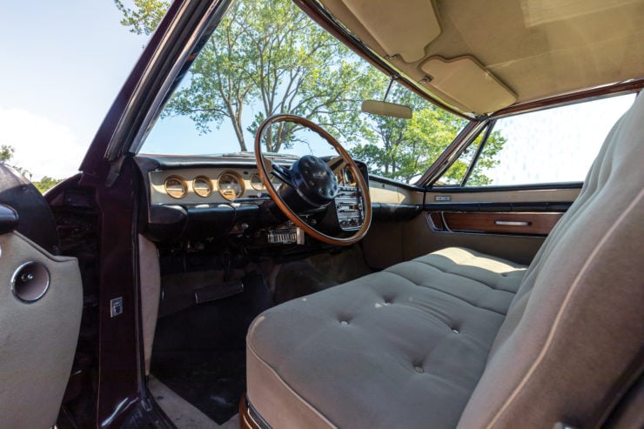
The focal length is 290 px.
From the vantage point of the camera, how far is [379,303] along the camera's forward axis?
99 cm

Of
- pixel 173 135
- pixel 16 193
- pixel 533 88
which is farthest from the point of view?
pixel 533 88

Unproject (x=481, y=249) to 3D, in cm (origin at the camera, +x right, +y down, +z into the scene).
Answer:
(114, 25, 210)

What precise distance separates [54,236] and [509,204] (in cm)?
235

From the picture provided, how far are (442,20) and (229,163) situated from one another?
1173 mm

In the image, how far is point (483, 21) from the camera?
128cm

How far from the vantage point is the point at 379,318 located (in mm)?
882

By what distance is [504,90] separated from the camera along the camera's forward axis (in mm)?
1881

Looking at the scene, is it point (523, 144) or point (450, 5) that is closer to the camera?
point (450, 5)

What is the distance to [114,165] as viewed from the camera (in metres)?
1.07

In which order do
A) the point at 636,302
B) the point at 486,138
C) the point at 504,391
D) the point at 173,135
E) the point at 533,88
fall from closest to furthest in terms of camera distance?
the point at 636,302
the point at 504,391
the point at 173,135
the point at 533,88
the point at 486,138

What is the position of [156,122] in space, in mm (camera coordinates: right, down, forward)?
(-595, -331, 1054)

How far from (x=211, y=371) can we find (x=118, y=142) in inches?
44.6

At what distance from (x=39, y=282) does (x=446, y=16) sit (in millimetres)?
1714

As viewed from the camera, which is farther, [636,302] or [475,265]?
[475,265]

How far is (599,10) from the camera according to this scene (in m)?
1.19

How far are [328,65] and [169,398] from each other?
6.71 feet

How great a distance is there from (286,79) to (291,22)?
1.61ft

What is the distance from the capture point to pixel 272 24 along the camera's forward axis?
1777 mm

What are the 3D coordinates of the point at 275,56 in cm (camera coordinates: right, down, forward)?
(-34, -113, 212)

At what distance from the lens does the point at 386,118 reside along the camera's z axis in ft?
7.39

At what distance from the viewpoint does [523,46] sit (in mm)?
1441

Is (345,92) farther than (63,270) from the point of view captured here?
Yes
